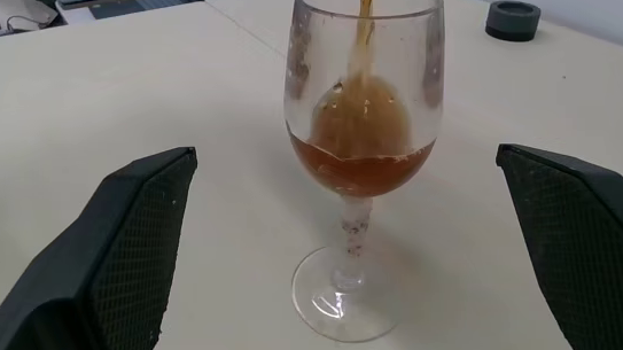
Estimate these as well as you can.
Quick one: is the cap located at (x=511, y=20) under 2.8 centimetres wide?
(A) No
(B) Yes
(A)
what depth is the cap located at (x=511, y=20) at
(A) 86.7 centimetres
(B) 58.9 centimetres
(B)
